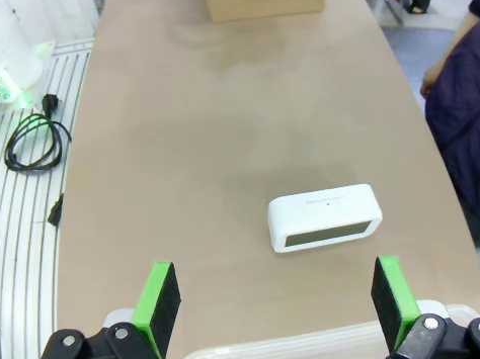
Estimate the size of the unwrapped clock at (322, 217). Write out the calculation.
Physical span ≈ 13.7 cm
Opposite edges: (268, 227), (380, 208)
Apparent span = √((380 − 268)² + (227 − 208)²) = 114 px
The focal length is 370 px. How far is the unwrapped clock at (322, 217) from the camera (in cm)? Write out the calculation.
Depth = focal length × physical span / apparent span = 370 × 13.7 / 114 = 44.5 cm
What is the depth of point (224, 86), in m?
0.616
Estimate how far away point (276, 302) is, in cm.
43.7
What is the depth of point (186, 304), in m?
0.429
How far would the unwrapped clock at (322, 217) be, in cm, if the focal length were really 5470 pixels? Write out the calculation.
Depth = focal length × physical span / apparent span = 5470 × 13.7 / 114 = 657.4 cm
